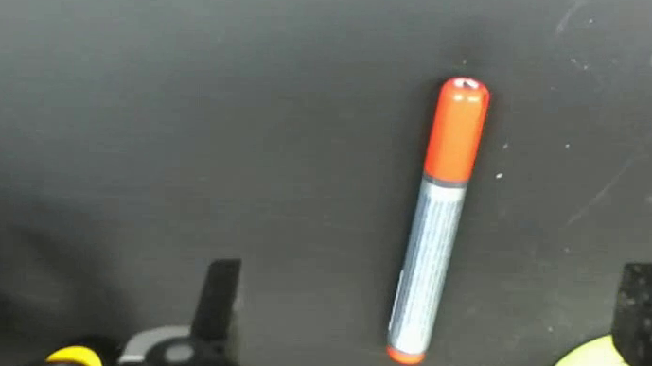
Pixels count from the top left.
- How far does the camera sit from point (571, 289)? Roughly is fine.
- 12 inches.
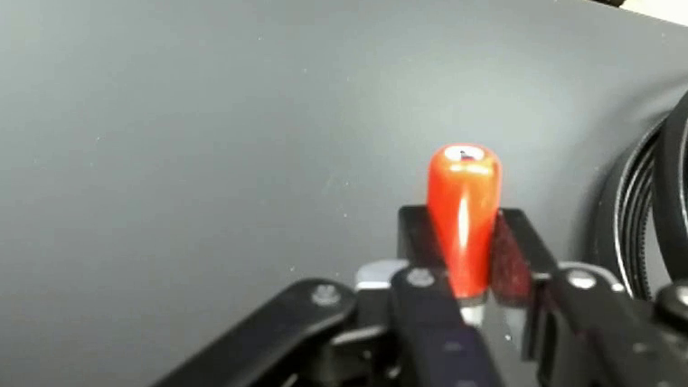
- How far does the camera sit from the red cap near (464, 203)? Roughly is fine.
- 6 inches.
